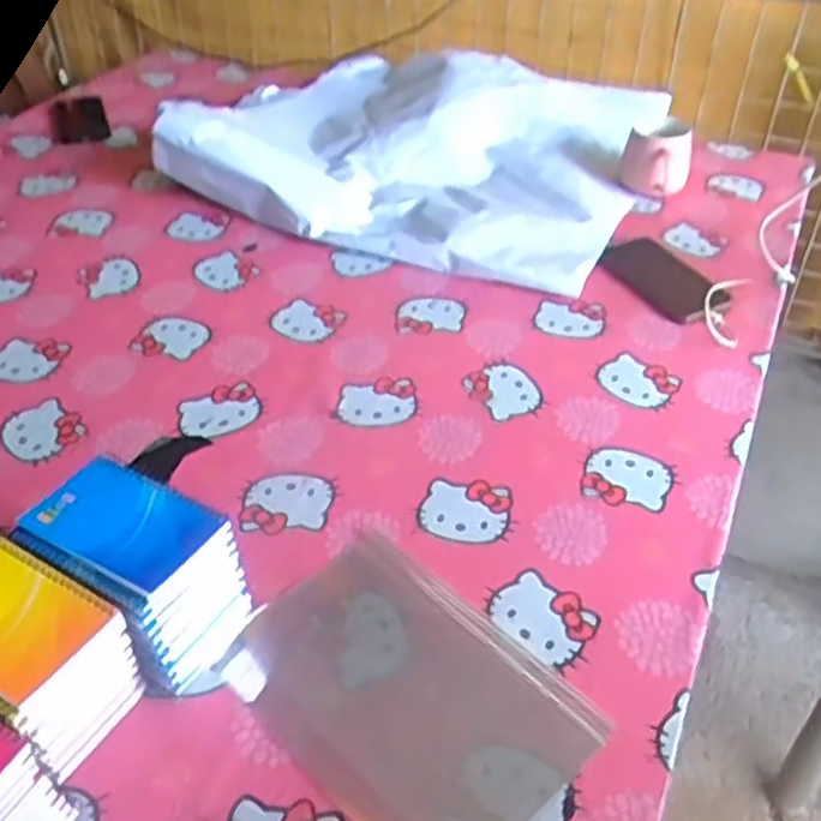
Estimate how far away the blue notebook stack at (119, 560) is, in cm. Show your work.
Opposite edges: (71, 476), (230, 645)
Real span ≈ 17.2 cm
Span in pixels = √((230 − 71)² + (645 − 476)²) = 232 px
Focal length ≈ 840 px
Depth = focal length × real span ÷ span in pixels = 840 × 17.2 ÷ 232 = 62.3 cm
